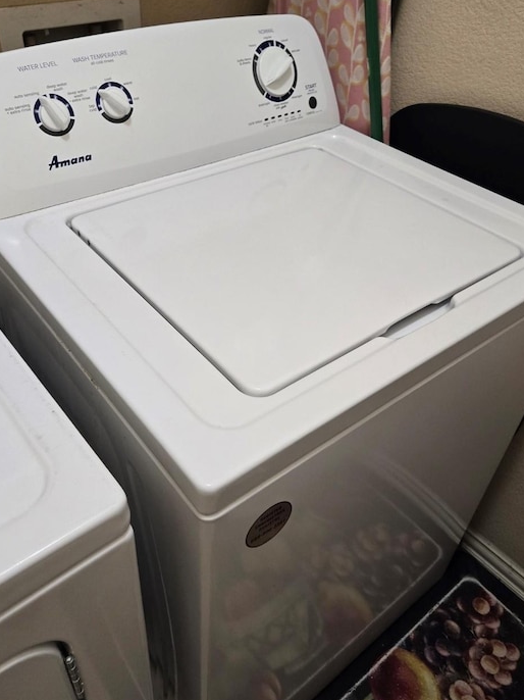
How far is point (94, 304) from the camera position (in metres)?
0.71

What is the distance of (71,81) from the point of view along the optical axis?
870 millimetres

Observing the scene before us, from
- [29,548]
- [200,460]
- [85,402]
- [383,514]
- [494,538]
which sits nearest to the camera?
[29,548]

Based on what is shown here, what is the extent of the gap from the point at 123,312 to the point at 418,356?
1.12ft

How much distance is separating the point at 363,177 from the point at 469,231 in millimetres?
213

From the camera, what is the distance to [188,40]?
960 mm

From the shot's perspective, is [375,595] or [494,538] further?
[494,538]

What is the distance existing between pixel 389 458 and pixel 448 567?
0.86 metres

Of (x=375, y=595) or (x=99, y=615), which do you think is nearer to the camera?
(x=99, y=615)

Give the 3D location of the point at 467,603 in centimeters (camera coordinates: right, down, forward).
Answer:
(48, 59, 144)

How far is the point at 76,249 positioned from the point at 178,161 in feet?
0.94

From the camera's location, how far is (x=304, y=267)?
30.9 inches

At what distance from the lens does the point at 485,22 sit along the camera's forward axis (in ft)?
3.25

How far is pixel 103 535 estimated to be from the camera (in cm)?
51

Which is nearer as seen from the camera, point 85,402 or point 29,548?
point 29,548

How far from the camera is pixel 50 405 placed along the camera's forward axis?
0.58 metres

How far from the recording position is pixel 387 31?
1063mm

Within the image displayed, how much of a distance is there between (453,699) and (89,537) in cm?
112

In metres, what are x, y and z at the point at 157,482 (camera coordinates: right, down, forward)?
(-0.11, 0.13, 0.61)

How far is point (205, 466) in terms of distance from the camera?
551 millimetres

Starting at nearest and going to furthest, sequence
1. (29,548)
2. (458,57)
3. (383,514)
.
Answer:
(29,548) → (383,514) → (458,57)

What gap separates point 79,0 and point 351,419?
0.92 metres

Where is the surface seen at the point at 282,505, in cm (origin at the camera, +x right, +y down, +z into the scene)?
(2, 16, 64)
